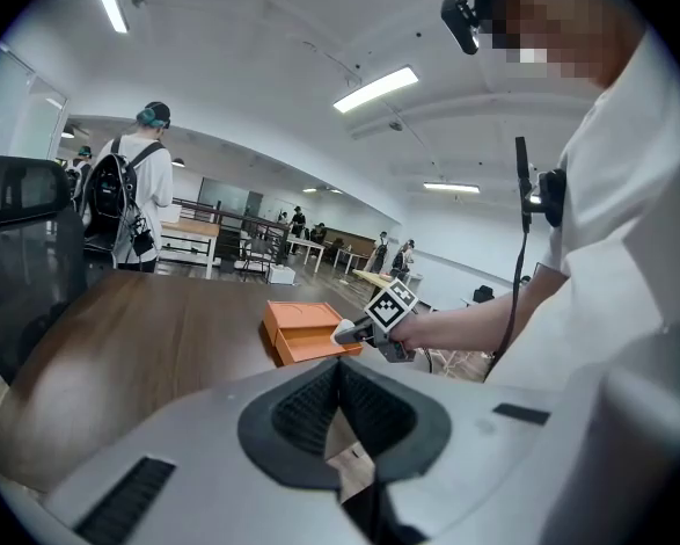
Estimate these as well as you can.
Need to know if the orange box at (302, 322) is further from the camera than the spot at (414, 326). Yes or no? Yes.
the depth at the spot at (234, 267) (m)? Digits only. 2.75
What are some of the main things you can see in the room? Tables, an office chair, an orange box, people, a backpack, ceiling lights
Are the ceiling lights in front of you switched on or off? Switched on
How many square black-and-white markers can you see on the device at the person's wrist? One
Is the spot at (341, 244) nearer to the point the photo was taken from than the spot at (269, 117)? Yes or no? No.
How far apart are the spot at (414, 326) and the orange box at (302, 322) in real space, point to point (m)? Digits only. 0.34
